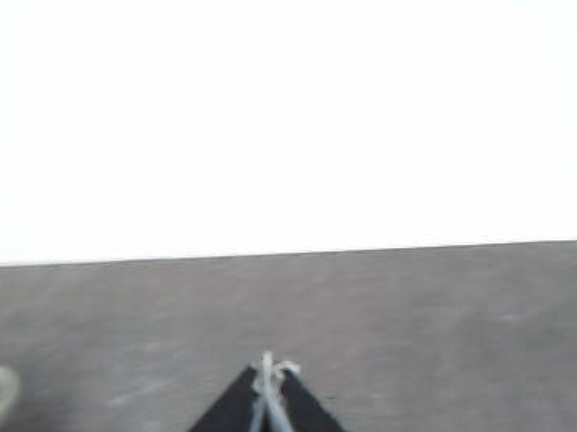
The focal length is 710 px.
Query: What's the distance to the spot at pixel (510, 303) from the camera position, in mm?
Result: Its depth is about 728 mm.
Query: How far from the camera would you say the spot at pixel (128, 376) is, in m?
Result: I'd say 0.630 m.
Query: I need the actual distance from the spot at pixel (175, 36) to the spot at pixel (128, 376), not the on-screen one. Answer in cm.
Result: Roughly 34.6 cm in a straight line.
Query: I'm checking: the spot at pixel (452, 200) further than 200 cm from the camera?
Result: No
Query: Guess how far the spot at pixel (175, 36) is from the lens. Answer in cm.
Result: I'd estimate 73.5 cm.
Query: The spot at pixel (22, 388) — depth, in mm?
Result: Estimated at 618 mm.
